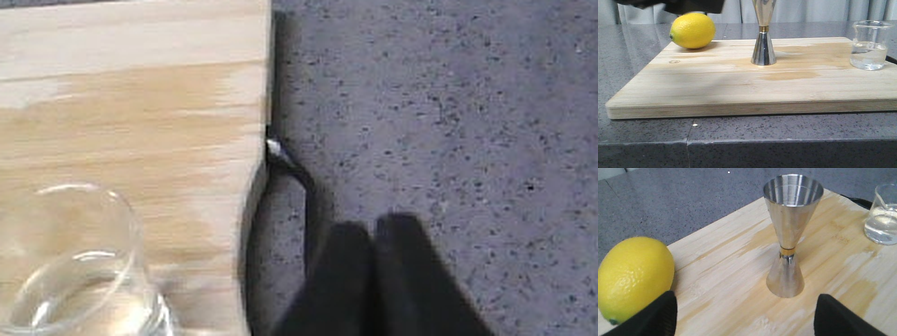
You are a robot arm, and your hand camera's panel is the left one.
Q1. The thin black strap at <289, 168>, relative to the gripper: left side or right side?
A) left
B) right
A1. A)

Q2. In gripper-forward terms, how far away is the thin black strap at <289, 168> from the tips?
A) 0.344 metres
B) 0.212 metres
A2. B)

